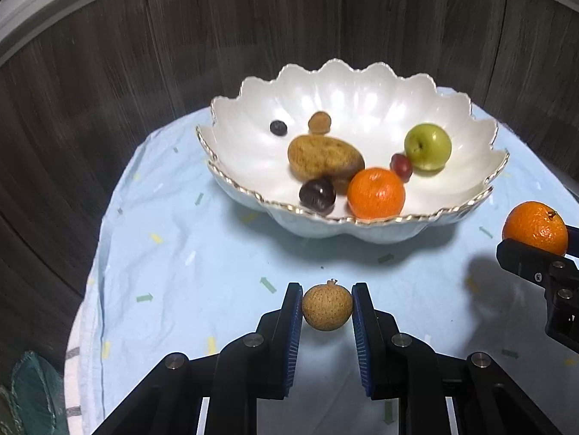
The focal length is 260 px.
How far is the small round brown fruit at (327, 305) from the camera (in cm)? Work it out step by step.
True size ≈ 2.1 cm
Endpoints: (318, 284), (337, 329)
Size in pixels = √((337 - 318)² + (329 - 284)²) = 49 px
Depth = focal length · true size / size in pixels = 260 · 2.1 / 49 = 11.1 cm
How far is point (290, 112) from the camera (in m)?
0.301
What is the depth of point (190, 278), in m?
0.179
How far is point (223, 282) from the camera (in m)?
0.179
